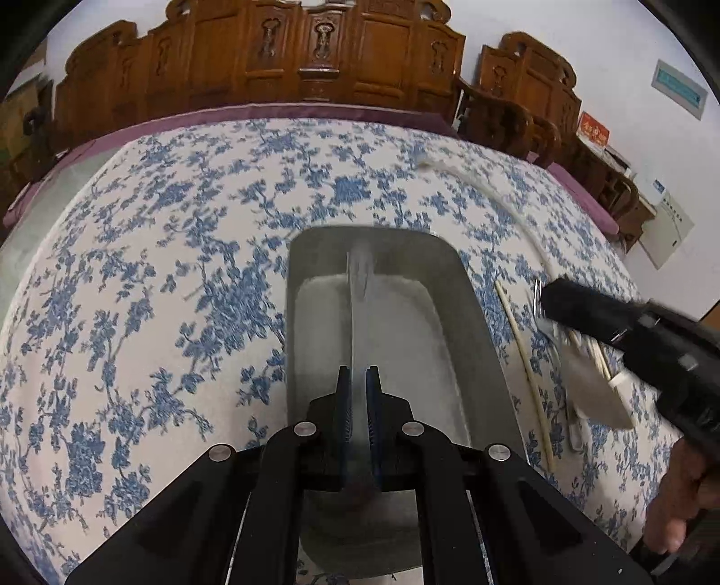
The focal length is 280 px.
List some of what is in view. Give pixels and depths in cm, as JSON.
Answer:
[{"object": "blue-flowered tablecloth", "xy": [158, 270], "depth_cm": 20.7}, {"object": "lone pale chopstick", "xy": [530, 372], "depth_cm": 20.6}, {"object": "metal utensil", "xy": [359, 288], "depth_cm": 22.4}, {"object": "grey tray", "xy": [477, 315], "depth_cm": 17.3}]

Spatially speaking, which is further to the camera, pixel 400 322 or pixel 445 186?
pixel 445 186

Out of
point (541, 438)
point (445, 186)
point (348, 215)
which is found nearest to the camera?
point (541, 438)

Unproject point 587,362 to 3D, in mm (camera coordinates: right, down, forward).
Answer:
(255, 62, 227)

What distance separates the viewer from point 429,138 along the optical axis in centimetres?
48.4

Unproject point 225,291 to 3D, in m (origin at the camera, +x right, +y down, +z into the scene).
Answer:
(-0.110, -0.012, 0.207)

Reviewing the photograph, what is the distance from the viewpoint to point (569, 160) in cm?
107.6

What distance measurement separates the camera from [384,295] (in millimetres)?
228

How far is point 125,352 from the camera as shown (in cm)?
15.9

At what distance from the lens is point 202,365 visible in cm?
17.0

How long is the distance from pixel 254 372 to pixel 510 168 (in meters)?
0.632

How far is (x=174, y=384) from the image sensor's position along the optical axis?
0.158 meters

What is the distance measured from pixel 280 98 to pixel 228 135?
716mm

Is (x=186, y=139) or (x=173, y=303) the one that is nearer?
(x=173, y=303)

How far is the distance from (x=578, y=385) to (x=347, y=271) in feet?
0.843

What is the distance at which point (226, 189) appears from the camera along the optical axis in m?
0.286

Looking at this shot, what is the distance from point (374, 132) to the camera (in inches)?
17.73

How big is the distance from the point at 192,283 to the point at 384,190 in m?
0.247
